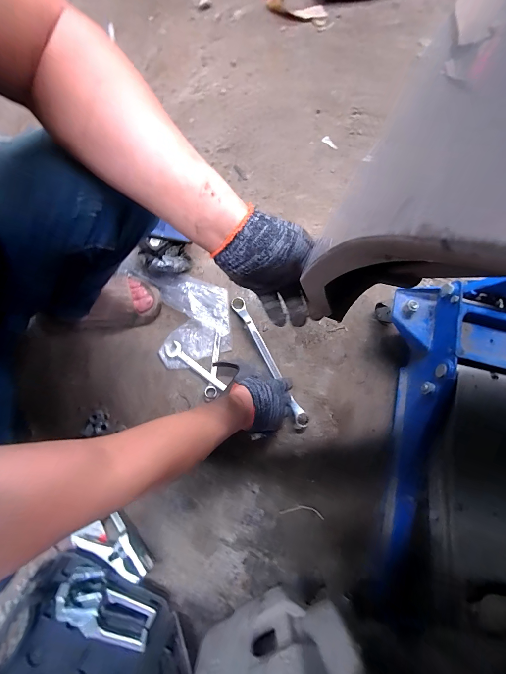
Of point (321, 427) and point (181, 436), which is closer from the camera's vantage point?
point (181, 436)

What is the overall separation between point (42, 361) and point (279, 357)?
1.788 feet

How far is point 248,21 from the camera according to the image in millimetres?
859

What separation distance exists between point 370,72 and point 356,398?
930 mm

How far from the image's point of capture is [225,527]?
57.1cm

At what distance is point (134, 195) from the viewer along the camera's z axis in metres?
0.288

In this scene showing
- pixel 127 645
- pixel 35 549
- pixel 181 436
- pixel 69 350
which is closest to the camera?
pixel 35 549

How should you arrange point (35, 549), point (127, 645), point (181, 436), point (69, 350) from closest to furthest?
point (35, 549) → point (181, 436) → point (127, 645) → point (69, 350)

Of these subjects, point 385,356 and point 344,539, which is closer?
point 344,539

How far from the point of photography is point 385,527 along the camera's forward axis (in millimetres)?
586

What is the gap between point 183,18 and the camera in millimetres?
861

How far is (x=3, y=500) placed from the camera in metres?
0.208

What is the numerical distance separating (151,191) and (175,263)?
14.99 inches

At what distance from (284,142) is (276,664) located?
0.981 metres

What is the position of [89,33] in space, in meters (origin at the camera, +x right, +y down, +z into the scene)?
(-0.139, -0.255, 0.244)

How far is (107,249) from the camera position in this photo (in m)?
0.367

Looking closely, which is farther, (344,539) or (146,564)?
(344,539)

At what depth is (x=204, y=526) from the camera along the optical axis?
22.27 inches

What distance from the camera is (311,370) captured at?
0.661 m

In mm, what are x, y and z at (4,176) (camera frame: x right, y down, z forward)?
(-285, -182, 320)

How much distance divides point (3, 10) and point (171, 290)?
0.468m

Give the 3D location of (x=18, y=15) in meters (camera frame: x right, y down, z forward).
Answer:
(-0.190, -0.258, 0.231)

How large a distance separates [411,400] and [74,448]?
0.613 metres
